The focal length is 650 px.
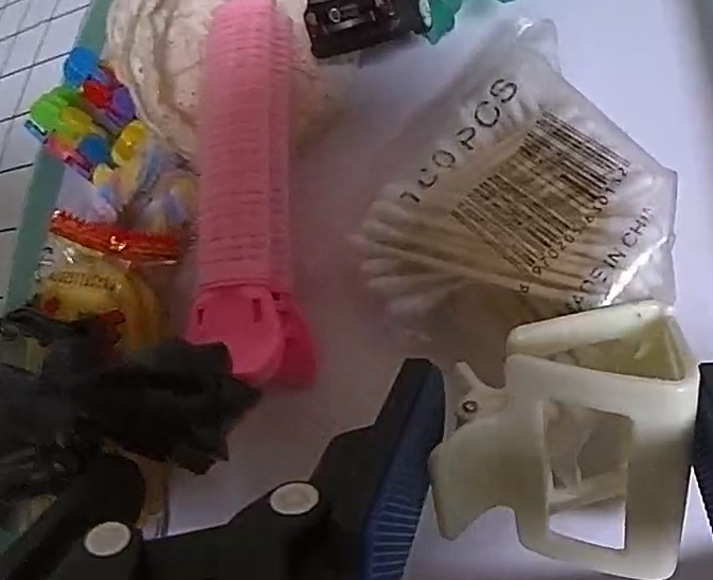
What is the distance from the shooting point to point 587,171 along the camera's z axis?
0.128m

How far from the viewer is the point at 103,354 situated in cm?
14.1

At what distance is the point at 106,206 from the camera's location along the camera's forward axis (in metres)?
0.188

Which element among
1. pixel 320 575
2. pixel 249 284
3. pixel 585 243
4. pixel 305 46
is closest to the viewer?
pixel 320 575

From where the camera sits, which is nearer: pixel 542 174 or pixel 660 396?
pixel 660 396

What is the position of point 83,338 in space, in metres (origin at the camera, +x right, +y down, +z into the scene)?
(-0.064, 0.013, 0.142)

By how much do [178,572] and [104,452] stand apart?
6.4 centimetres

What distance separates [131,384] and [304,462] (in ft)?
0.193

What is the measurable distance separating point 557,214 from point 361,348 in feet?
0.223

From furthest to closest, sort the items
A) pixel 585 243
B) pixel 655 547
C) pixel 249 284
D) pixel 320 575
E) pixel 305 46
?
pixel 305 46, pixel 249 284, pixel 585 243, pixel 655 547, pixel 320 575

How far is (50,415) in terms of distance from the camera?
131 millimetres

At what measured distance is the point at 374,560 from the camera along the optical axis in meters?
0.080

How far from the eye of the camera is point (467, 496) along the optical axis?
115 millimetres

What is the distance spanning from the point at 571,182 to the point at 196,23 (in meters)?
0.128

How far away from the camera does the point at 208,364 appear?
0.130 meters

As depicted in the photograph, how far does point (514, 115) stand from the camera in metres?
0.142

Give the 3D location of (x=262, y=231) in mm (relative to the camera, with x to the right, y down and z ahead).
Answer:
(-24, -14, 161)

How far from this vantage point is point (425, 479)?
0.109 meters

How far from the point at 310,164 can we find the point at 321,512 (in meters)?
0.133

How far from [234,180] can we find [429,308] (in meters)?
0.059

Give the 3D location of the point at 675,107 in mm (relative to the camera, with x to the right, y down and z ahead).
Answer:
(88, -51, 162)

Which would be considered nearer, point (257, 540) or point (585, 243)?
point (257, 540)
